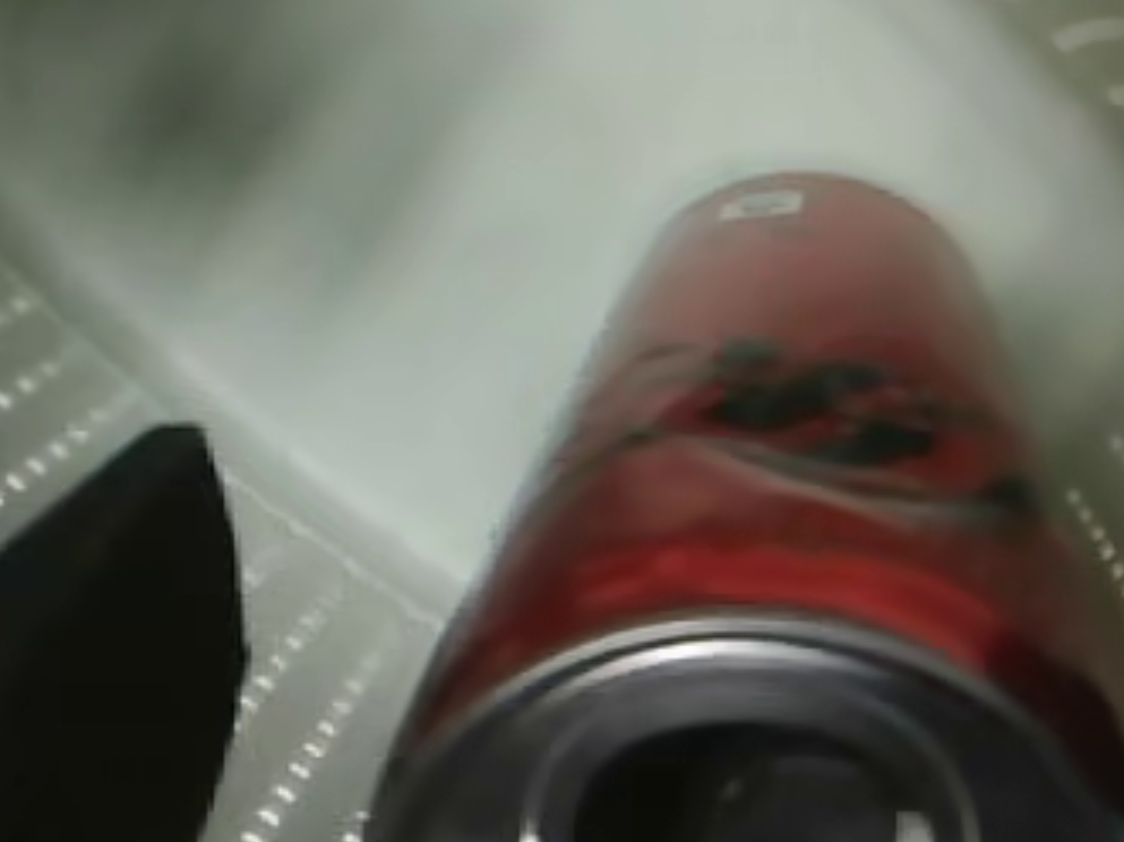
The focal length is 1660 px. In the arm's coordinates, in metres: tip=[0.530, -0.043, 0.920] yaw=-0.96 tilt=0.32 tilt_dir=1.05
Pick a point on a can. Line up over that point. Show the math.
Can: pixel (762, 792)
Spot straight below the gripper: (704, 556)
Error right in the picture ≈ 0.007 m
Error up in the picture ≈ -0.006 m
Picture right, in the arm's axes = (cos(yaw), sin(yaw)) = (cos(-0.96), sin(-0.96)) = (0.574, -0.819)
Picture up, in the arm's axes = (-sin(yaw), cos(yaw)) = (0.819, 0.574)
Move = error right × picture right + error up × picture up = 0.007 × (0.574, -0.819) + (-0.006) × (0.819, 0.574) = (-0.001, -0.009) m
Target = tip + move = (0.530, -0.043) + (-0.001, -0.009) = (0.529, -0.052) m
Distance to move = √((-0.001)² + (-0.009)²) = 0.009 m
Lined up before moving (within 0.02 m)? 0.009 < 0.02, so yes
